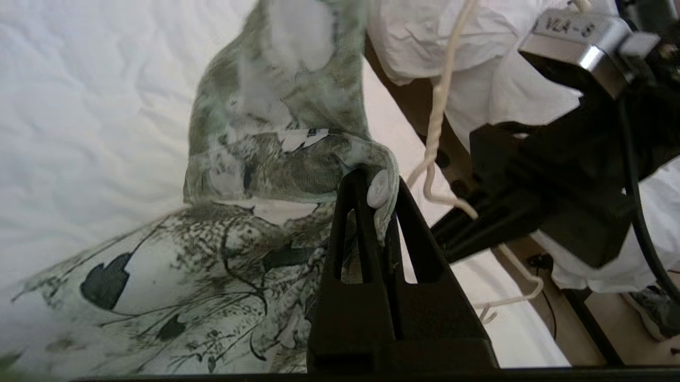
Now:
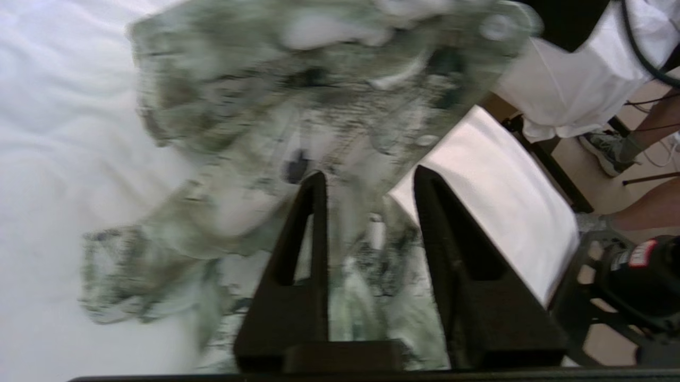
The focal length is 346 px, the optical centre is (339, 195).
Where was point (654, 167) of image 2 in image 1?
out of view
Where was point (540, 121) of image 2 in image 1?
[569, 269]
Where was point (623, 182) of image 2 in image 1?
[672, 350]
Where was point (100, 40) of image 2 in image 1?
[158, 152]
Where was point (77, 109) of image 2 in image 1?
[119, 209]
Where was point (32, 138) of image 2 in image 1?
[73, 229]
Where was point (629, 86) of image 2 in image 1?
[669, 257]
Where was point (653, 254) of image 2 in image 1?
out of view
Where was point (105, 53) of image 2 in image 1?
[159, 165]
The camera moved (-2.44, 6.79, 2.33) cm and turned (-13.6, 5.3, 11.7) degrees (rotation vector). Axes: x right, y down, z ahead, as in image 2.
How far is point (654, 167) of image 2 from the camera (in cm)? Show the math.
In image 1: out of view, so can't triangulate
Estimated depth ~ 173.0 cm
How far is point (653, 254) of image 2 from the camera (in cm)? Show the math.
In image 1: out of view, so can't triangulate
Estimated depth ~ 41.7 cm
